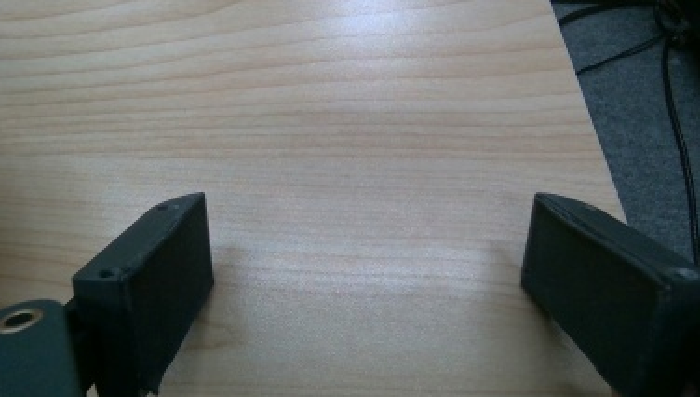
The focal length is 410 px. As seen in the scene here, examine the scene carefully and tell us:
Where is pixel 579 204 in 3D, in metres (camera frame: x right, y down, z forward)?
(0.047, 0.001, 0.084)

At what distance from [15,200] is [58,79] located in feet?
0.151

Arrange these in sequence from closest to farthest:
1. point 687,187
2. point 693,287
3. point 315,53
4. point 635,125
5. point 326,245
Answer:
1. point 693,287
2. point 326,245
3. point 315,53
4. point 687,187
5. point 635,125

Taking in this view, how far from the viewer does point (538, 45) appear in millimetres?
145

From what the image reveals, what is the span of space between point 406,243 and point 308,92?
0.195 feet

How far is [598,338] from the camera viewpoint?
0.070 meters

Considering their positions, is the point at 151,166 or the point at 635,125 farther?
the point at 635,125

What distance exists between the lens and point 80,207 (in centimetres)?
10.9

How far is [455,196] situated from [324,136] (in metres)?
0.042

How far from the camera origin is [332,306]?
99mm

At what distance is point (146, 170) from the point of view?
0.379 feet

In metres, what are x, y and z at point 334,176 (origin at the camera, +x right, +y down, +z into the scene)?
(-0.005, -0.006, 0.117)

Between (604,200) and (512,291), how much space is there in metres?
0.040

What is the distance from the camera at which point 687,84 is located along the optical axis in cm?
110.2

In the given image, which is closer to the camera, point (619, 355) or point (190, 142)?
point (619, 355)

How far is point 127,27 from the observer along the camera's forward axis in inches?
5.65

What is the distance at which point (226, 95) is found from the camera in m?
0.130

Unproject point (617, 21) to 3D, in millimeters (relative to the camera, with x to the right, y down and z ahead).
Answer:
(791, -526, 1215)

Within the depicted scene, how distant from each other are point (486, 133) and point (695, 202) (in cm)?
109.9

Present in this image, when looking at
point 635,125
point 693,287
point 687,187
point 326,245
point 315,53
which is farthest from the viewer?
point 635,125

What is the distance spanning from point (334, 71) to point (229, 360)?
94 millimetres

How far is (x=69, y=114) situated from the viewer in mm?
124

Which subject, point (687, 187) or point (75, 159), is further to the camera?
point (687, 187)
